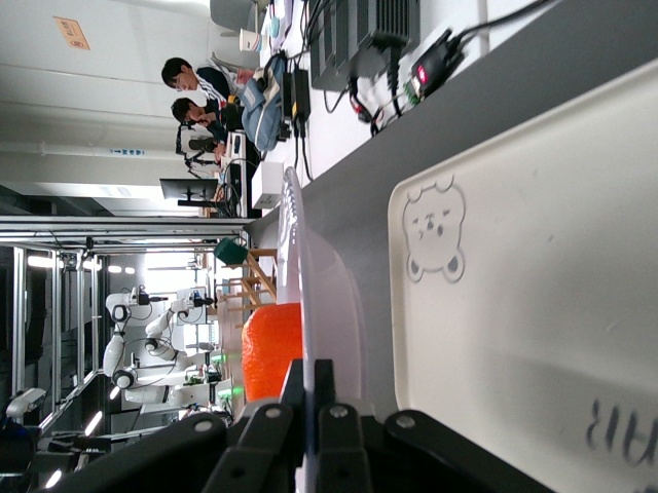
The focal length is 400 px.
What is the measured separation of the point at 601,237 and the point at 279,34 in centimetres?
121.0

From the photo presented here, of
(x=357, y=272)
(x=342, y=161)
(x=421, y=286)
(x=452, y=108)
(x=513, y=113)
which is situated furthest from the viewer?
(x=342, y=161)

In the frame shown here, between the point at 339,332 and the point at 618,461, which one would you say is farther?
the point at 618,461

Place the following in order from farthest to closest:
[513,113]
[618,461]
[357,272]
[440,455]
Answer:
[357,272] → [513,113] → [618,461] → [440,455]

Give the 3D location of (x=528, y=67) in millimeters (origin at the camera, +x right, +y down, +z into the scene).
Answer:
(144, -132, 288)

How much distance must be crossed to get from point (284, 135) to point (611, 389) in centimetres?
97.1

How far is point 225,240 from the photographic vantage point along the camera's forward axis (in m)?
1.146

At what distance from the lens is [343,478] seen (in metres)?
0.085

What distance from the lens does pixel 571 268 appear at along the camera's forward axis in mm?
255

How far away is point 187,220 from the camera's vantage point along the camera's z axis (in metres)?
1.423

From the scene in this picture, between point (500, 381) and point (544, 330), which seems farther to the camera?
point (500, 381)

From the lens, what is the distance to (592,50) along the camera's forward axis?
24.2cm

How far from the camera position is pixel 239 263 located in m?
1.139

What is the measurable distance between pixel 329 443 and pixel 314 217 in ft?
2.363

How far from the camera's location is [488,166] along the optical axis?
325mm

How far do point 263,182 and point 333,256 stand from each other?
3.276 feet

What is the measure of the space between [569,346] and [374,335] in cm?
30.5

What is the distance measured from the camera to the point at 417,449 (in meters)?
0.100

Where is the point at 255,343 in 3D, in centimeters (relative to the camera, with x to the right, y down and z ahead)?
(-3.9, 4.9, 20.2)

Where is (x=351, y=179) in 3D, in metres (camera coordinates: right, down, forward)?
(0.029, -0.107, 0.618)

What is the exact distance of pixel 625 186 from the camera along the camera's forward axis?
0.222 metres

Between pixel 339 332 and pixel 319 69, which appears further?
pixel 319 69

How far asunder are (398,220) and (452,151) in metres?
0.116
